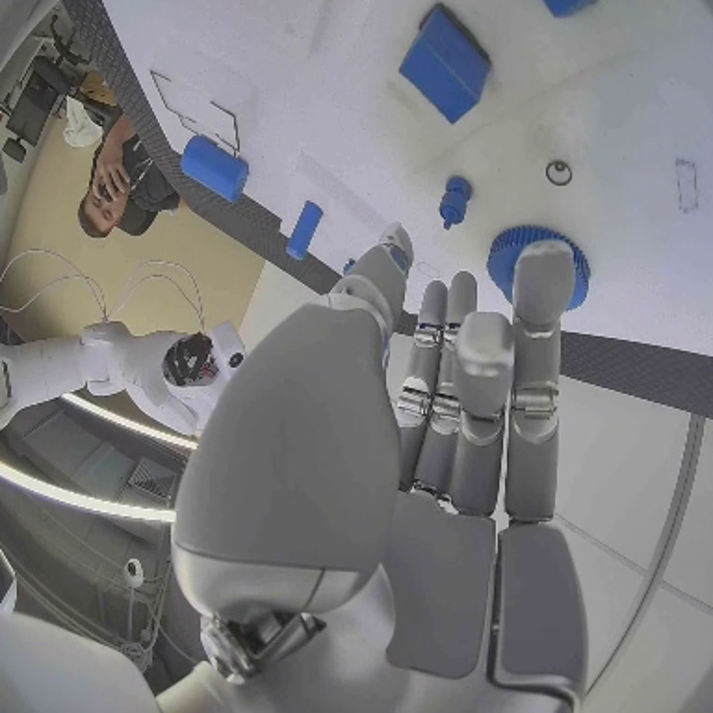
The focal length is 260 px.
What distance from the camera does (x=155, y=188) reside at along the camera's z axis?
0.850 metres

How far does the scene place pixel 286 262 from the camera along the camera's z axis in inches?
22.75

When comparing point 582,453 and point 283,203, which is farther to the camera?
point 582,453

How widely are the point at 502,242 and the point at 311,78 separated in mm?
126

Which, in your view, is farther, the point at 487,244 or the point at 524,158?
the point at 487,244

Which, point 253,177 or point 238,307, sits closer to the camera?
point 253,177

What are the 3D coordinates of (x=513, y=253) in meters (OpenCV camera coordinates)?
(0.091, -0.047, 0.125)

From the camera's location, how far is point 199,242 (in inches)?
57.41

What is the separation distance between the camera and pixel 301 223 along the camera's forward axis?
0.182 m

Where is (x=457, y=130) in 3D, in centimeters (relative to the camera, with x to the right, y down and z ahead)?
(4.1, -7.3, 8.1)

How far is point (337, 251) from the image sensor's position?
0.931ft

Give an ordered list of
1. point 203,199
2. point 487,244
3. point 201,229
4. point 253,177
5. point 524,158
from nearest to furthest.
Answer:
point 524,158 → point 487,244 → point 253,177 → point 203,199 → point 201,229

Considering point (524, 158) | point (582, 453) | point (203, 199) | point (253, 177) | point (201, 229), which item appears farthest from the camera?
point (201, 229)

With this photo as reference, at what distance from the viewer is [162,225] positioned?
1330 mm

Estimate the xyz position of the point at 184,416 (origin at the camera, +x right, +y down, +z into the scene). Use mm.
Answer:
(-231, 67, 294)

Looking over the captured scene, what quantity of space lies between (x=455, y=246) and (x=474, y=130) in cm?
9.8

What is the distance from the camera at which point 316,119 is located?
114 mm

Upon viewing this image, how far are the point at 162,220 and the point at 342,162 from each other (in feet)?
6.203

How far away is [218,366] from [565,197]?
1.145 feet

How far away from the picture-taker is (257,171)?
0.661ft

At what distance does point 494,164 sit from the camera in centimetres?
8.8

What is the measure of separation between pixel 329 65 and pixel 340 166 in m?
0.065

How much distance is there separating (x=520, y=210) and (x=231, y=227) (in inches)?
22.55
